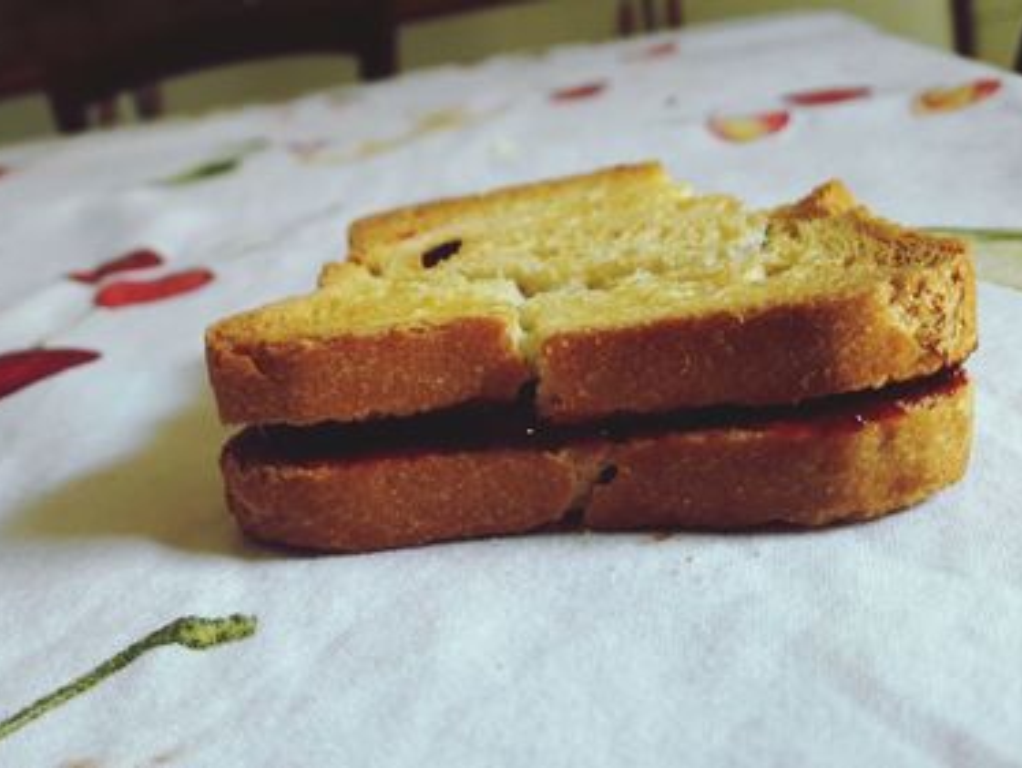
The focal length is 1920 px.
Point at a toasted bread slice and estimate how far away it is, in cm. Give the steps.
Pixel: (602, 307)
Edges: (209, 334), (968, 280)
Size in pixels = sqrt((968 - 209)^2 + (334 - 280)^2) = 761 px
True size: about 10.3 cm
Distance from the camera = focal length * true size / size in pixels = 1920 * 10.3 / 761 = 26.0 cm
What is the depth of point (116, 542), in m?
0.272
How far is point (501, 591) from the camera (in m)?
0.240
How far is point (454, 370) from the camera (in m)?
0.257
